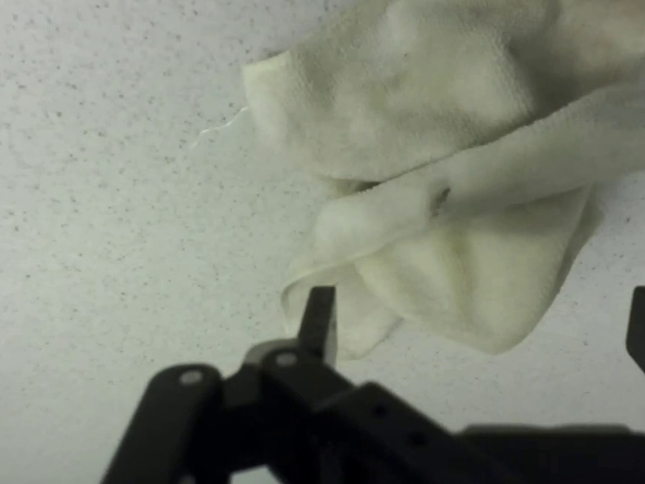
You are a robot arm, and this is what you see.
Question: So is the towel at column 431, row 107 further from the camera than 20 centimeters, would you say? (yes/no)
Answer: Yes.

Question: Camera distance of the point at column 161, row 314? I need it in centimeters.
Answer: About 35.2 centimeters from the camera.

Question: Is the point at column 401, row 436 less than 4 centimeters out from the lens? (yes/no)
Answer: No.

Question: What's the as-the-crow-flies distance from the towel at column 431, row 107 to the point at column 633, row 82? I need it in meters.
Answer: Roughly 0.090 meters in a straight line.

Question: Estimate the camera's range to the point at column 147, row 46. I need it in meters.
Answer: Maybe 0.234 meters.

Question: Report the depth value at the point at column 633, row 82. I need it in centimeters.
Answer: 22.9 centimeters.

